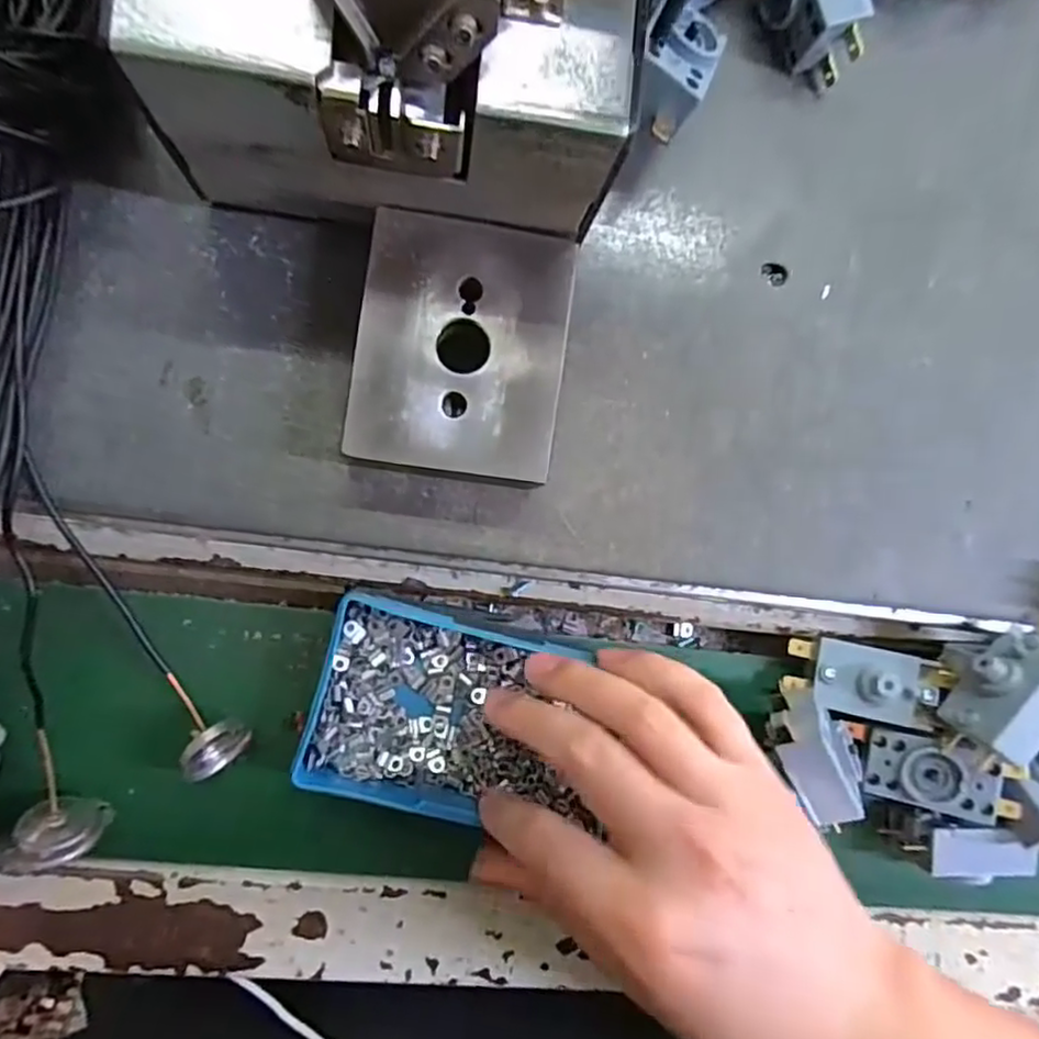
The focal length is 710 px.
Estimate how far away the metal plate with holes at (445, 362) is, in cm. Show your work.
Edges: (472, 221), (437, 472)
Actual size ≈ 8.5 cm
Apparent size = √((472 - 437)² + (472 - 221)²) = 253 px
Depth = focal length × actual size / apparent size = 710 × 8.5 / 253 = 23.9 cm
